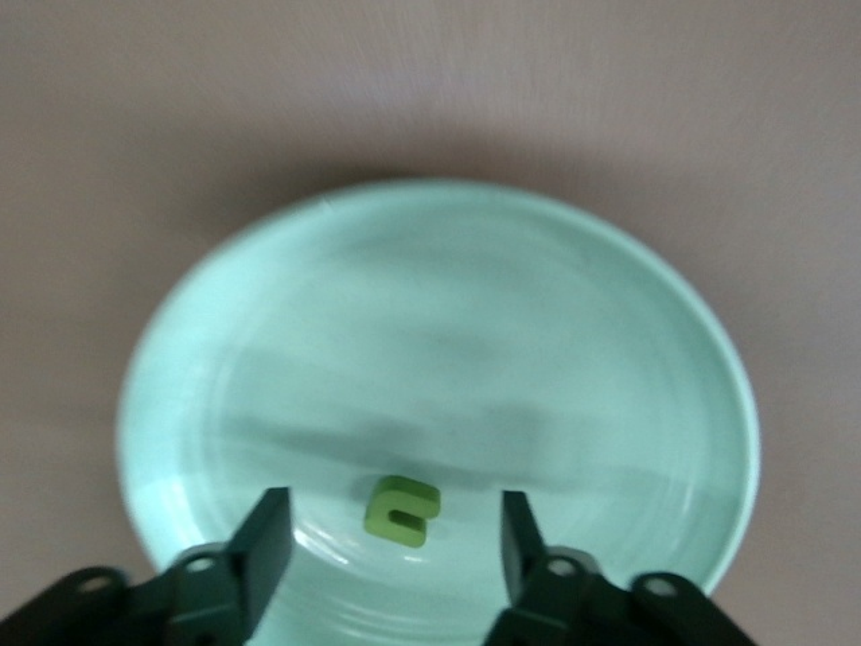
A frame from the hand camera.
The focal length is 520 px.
(1) Which side of the fingers is the green plate at x=467, y=339 on, and how far over?
(1) left 2.2 cm
(2) right 2.2 cm
Solution: 2
(2) Compute the depth of the green plate at x=467, y=339 in camera coordinates.
(1) 76.7 cm
(2) 36.0 cm
(3) 163.2 cm
(4) 16.9 cm
Solution: 4
(3) For pointing straight at the green plate at x=467, y=339, is the needed shift up or down in the camera frame?
(1) up
(2) down
Solution: 1
